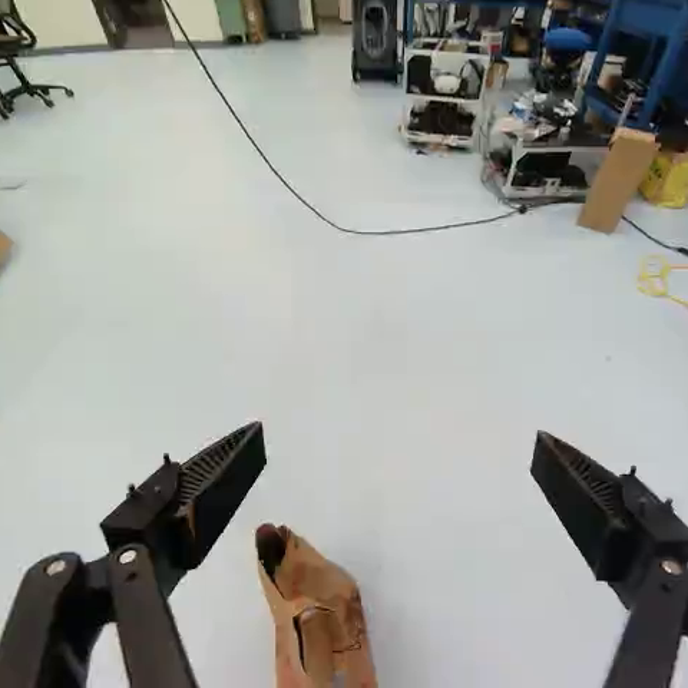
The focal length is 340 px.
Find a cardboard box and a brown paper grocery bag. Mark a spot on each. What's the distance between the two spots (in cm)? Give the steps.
Cardboard box: at (634, 149), depth: about 163.2 cm
Brown paper grocery bag: at (328, 617), depth: about 59.6 cm
Offset across the image: about 195.6 cm
Depth offset = 163.2 - 59.6 = 103.6 cm
Total distance = sqrt(offset across the image^2 + depth offset^2) = sqrt(195.6^2 + 103.6^2) = 221.3 cm
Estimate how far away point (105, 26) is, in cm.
463.5
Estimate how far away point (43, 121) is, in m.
2.95
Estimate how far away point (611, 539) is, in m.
0.12
